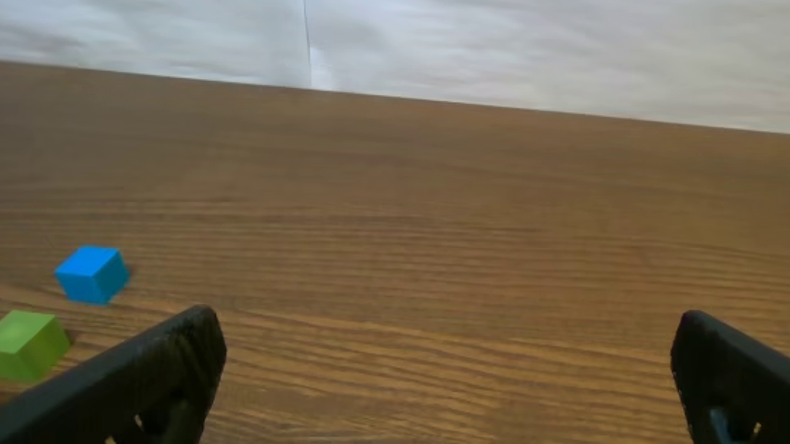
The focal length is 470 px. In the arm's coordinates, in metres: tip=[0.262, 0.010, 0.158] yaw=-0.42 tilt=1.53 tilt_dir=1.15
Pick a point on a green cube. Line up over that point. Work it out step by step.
Green cube: at (25, 340)
Where the gripper would land: below the picture
Error right in the picture: about -0.223 m
Error up in the picture: about 0.102 m
Picture right, in the arm's axes = (cos(yaw), sin(yaw)) = (cos(-0.42), sin(-0.42)) = (0.913, -0.408)
Picture up, in the arm's axes = (-sin(yaw), cos(yaw)) = (0.408, 0.913)
Move = error right * picture right + error up * picture up = -0.223 * (0.913, -0.408) + 0.102 * (0.408, 0.913) = (-0.162, 0.184) m
New position = tip + move = (0.262, 0.010) + (-0.162, 0.184) = (0.100, 0.194) m
Distance to move = sqrt((-0.162)^2 + 0.184^2) = 0.245 m
Already lined up (within 0.02 m)? 0.245 >= 0.02, so no
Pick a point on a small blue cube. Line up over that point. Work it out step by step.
Small blue cube: at (92, 276)
Where the gripper would land: below the picture
Error right in the picture: about -0.221 m
Error up in the picture: about 0.153 m
Picture right, in the arm's axes = (cos(yaw), sin(yaw)) = (cos(-0.42), sin(-0.42)) = (0.913, -0.408)
Picture up, in the arm's axes = (-sin(yaw), cos(yaw)) = (0.408, 0.913)
Move = error right * picture right + error up * picture up = -0.221 * (0.913, -0.408) + 0.153 * (0.408, 0.913) = (-0.139, 0.230) m
New position = tip + move = (0.262, 0.010) + (-0.139, 0.230) = (0.123, 0.240) m
Distance to move = sqrt((-0.139)^2 + 0.230^2) = 0.269 m
Already lined up (within 0.02 m)? 0.269 >= 0.02, so no
